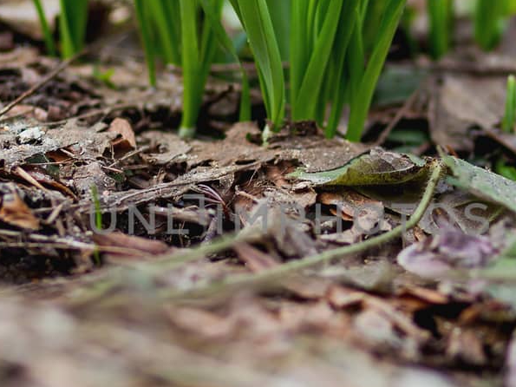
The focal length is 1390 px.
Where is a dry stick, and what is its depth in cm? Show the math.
Position in the image: (310, 259)
Opposite edges: (163, 301), (433, 198)
Size in the image = √((433 − 163)² + (301 − 198)²) = 289 px
True size ≈ 6.7 cm
Depth = focal length × true size ÷ size in the image = 1390 × 6.7 ÷ 289 = 32.2 cm
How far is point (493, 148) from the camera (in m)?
0.438
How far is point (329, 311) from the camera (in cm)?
32.8
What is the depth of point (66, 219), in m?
0.358
